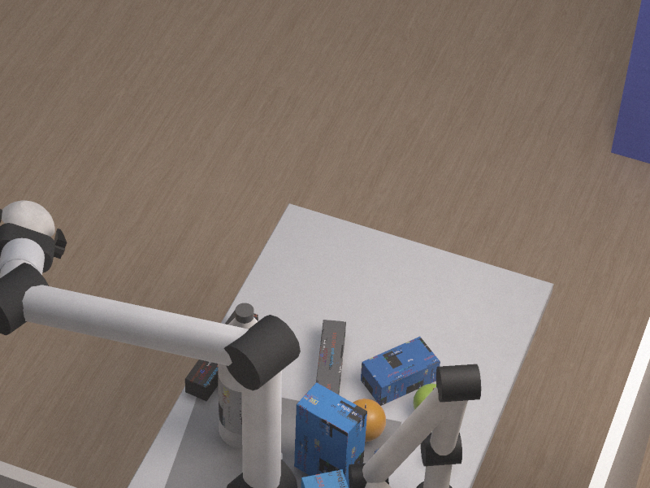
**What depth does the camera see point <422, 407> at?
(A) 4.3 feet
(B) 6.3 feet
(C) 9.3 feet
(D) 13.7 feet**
C

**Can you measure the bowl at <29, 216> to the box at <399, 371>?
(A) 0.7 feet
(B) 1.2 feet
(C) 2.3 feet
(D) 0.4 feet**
C

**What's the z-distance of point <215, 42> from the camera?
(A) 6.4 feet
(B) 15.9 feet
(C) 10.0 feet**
B

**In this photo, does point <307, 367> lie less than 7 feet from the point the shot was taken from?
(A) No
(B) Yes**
A

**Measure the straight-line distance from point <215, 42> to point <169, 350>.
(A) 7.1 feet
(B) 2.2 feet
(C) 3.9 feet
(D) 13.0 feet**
A

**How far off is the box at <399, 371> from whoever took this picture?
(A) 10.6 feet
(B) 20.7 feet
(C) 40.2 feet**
A

